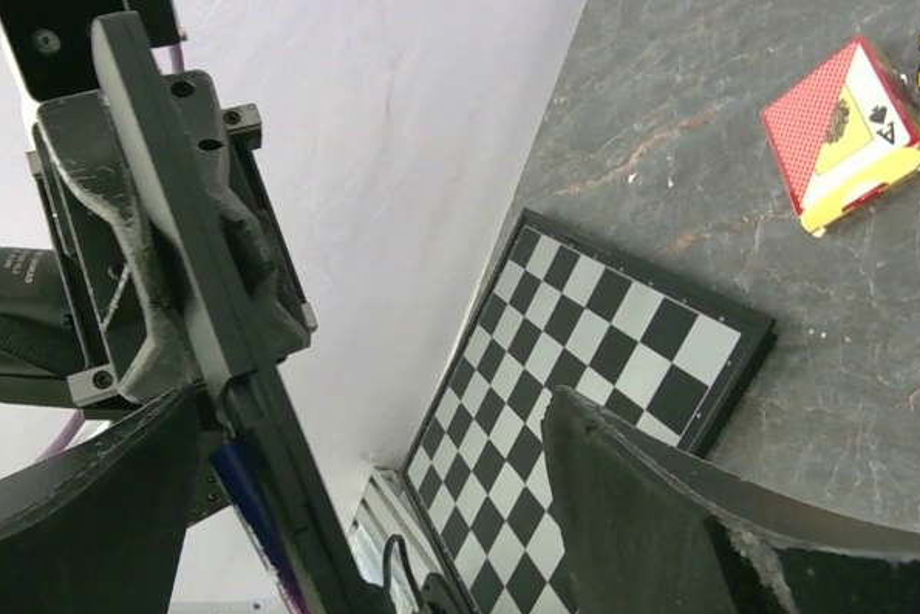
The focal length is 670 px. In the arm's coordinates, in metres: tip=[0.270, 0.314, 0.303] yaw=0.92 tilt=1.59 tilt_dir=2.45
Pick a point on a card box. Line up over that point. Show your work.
Card box: at (845, 133)
Spot straight below the gripper: (371, 399)
Gap right in the image: about 0.054 m
Gap up in the image: about 0.235 m
Image right, in the arm's axes = (cos(yaw), sin(yaw)) = (cos(0.92), sin(0.92)) = (0.606, 0.796)
Image up, in the arm's axes = (-sin(yaw), cos(yaw)) = (-0.796, 0.606)
Move = gap right * image right + gap up * image up = 0.054 * (0.606, 0.796) + 0.235 * (-0.796, 0.606) = (-0.154, 0.185) m
New position = tip + move = (0.270, 0.314) + (-0.154, 0.185) = (0.116, 0.499) m
Distance to move = sqrt((-0.154)^2 + 0.185^2) = 0.241 m
Lined up before the move (within 0.02 m)? 0.241 >= 0.02, so no
